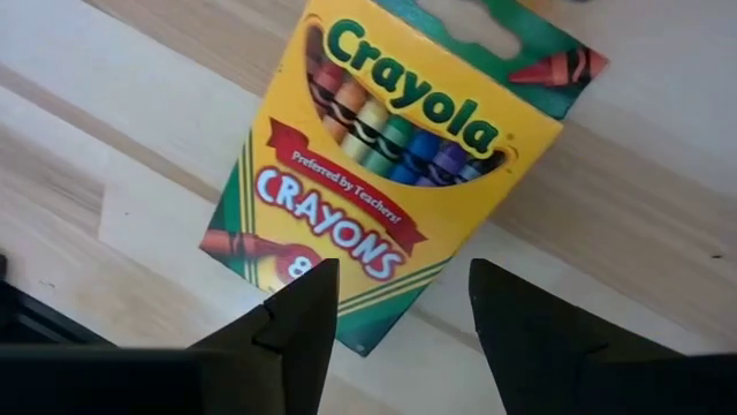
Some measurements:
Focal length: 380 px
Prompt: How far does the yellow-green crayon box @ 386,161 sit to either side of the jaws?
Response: 6 mm to the left.

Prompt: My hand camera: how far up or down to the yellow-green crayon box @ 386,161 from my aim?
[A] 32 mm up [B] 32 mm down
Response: A

